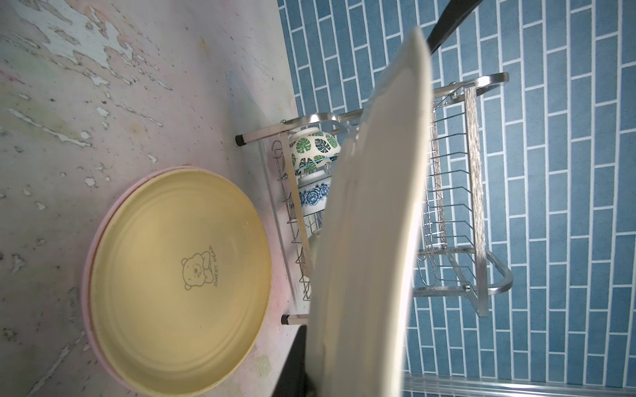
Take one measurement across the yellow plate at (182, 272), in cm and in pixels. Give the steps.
Real size ≈ 19.5 cm
Opposite edges: (91, 271), (268, 294)
Size in the image = sqrt((268 - 91)^2 + (294 - 271)^2) = 178 px
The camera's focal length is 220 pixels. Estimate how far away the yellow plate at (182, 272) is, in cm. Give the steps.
Distance = focal length * real size / size in the image = 220 * 19.5 / 178 = 24.1 cm
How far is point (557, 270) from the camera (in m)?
0.577
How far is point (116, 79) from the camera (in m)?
0.200
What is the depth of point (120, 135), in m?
0.197
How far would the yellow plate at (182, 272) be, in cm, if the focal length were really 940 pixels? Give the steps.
Distance = focal length * real size / size in the image = 940 * 19.5 / 178 = 103.0 cm
